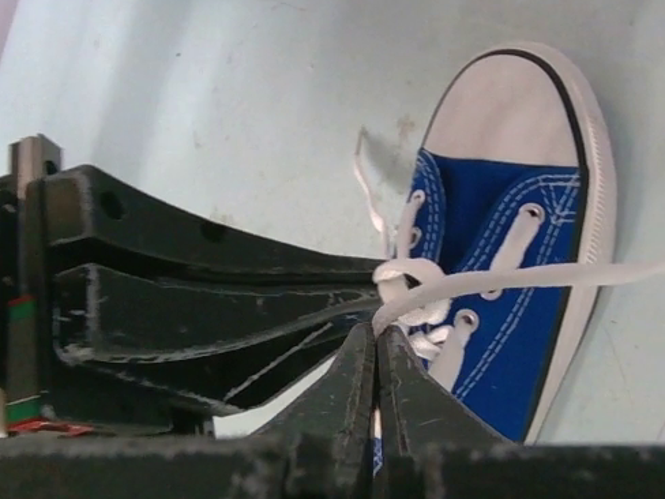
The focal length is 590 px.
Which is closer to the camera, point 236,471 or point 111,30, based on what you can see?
point 236,471

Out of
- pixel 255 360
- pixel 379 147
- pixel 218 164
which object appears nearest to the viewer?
pixel 255 360

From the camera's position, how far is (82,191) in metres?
0.146

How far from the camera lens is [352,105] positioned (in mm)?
335

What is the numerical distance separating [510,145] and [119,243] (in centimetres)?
15.3

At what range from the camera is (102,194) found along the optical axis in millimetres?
152

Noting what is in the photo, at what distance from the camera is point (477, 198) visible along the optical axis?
233 mm

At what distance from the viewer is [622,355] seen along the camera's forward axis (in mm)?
231

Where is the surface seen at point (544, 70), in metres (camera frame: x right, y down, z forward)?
(0.084, -0.071, 0.228)

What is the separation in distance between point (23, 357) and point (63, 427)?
1.8 centimetres

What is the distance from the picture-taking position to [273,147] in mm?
370

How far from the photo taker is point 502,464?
33mm

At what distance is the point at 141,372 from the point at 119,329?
0.071 ft

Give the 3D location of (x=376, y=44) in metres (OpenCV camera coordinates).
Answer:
(0.025, -0.114, 0.328)

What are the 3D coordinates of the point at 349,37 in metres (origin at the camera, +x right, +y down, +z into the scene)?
(0.010, -0.122, 0.341)

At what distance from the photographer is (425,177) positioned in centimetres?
24.7

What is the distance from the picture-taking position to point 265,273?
0.178 metres

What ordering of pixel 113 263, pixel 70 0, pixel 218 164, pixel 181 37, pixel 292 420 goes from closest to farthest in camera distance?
pixel 292 420 → pixel 113 263 → pixel 218 164 → pixel 181 37 → pixel 70 0

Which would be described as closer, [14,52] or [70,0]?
[70,0]

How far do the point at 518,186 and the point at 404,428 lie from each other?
0.164 metres

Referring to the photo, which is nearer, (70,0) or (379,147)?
(379,147)

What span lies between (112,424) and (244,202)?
0.803 feet

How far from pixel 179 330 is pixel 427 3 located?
23.7 cm
